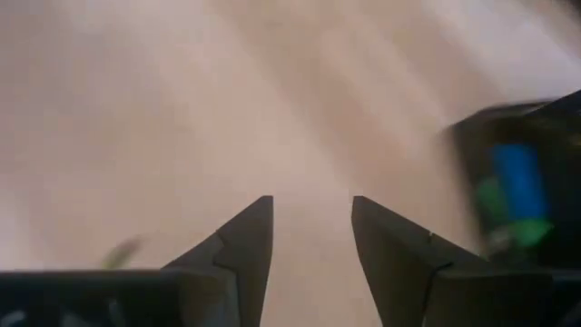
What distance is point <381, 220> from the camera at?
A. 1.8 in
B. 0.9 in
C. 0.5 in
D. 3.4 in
D

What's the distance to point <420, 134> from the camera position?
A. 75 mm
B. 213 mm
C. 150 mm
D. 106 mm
B

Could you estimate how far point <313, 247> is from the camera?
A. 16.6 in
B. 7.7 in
B

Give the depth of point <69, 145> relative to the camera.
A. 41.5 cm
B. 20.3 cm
B

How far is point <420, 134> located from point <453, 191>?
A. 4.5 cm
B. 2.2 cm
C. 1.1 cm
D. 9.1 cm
A

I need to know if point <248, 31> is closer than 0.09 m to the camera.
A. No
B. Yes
A

